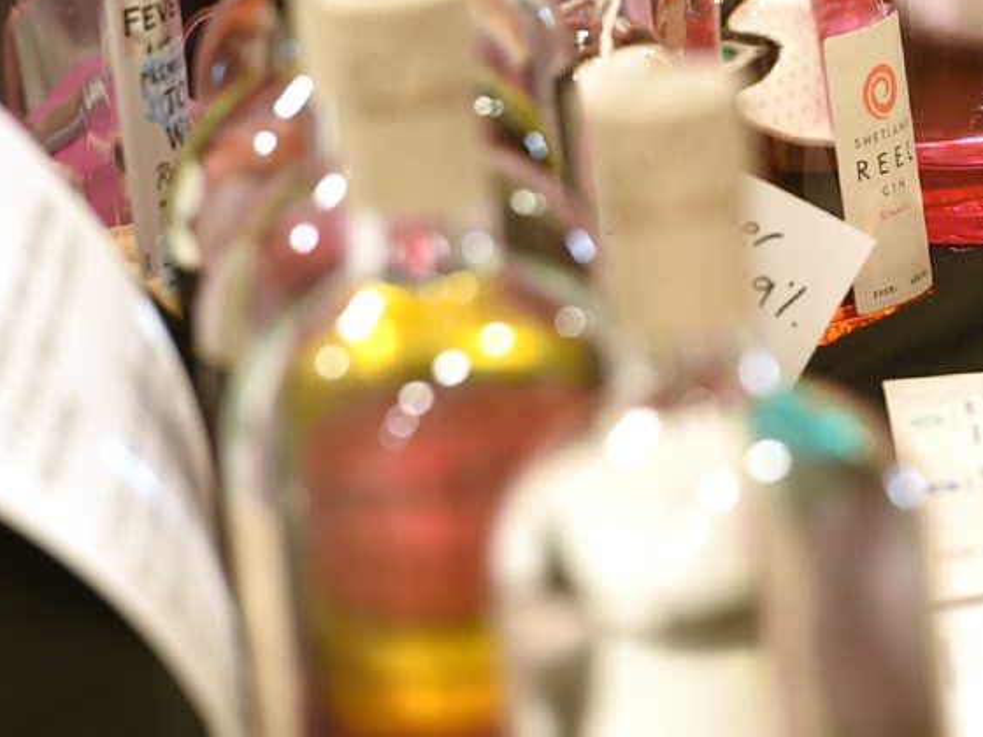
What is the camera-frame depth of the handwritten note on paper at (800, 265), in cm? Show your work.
Edges: (865, 233), (786, 377)
Physical size across the view ≈ 3.9 cm
Size in pixels = √((865 − 786)² + (377 − 233)²) = 164 px
Focal length ≈ 6430 px
Depth = focal length × physical size / size in pixels = 6430 × 3.9 / 164 = 152.9 cm
